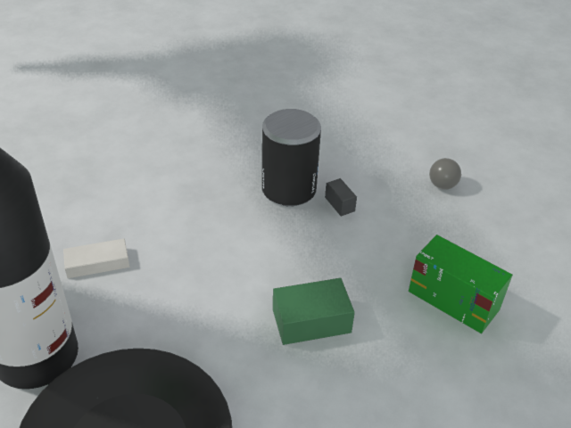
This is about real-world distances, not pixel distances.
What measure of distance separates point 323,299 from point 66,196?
0.388m

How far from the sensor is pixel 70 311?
801 millimetres

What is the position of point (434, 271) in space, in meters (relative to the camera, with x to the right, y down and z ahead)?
(0.166, 0.064, 0.788)

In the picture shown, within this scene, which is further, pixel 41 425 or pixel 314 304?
pixel 314 304

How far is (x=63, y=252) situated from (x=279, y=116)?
1.023 feet

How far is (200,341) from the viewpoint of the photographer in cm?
77.6

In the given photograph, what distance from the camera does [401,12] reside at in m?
1.349

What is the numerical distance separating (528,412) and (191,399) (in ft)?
1.122

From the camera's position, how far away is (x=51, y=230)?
2.934 ft

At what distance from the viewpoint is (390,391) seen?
28.99 inches

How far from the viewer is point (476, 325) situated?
31.15 inches

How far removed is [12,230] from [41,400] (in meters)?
0.197

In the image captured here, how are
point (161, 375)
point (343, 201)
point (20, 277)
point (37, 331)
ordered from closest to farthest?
point (20, 277), point (37, 331), point (161, 375), point (343, 201)

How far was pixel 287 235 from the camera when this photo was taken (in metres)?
0.900

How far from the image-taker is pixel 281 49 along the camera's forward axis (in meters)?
1.235

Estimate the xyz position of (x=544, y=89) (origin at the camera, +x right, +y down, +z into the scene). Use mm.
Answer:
(425, -204, 1165)

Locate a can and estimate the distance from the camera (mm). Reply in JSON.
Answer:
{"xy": [290, 156], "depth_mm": 877}

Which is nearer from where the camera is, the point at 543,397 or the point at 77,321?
the point at 543,397
